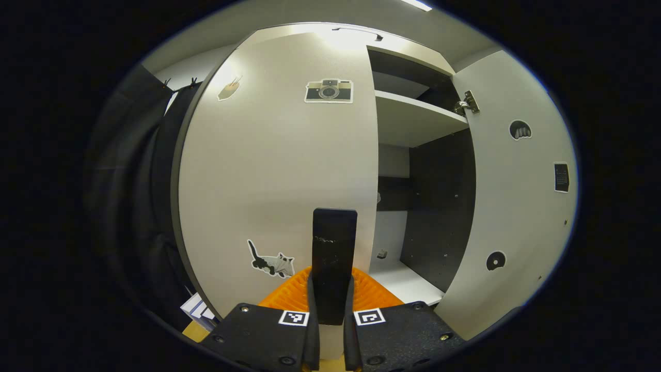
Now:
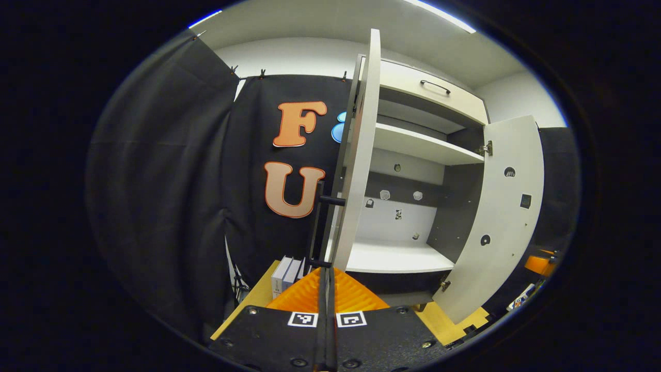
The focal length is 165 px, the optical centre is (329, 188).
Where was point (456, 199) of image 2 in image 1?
[433, 196]
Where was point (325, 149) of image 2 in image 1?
hidden
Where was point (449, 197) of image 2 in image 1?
[422, 193]
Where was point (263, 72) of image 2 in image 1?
[194, 81]
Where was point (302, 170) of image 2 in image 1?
hidden
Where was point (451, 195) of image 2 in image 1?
[424, 190]
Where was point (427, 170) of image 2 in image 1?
[385, 160]
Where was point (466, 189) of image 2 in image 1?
[448, 177]
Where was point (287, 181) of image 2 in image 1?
hidden
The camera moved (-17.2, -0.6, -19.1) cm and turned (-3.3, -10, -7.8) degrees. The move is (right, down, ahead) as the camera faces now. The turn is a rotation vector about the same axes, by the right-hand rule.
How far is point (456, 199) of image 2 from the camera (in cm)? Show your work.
Match in image 1: (433, 196)
Lens distortion: too large to triangulate
Estimated depth ≈ 50.4 cm
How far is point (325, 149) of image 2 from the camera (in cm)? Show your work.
Match in image 1: hidden, so can't triangulate
Estimated depth ≈ 79.0 cm
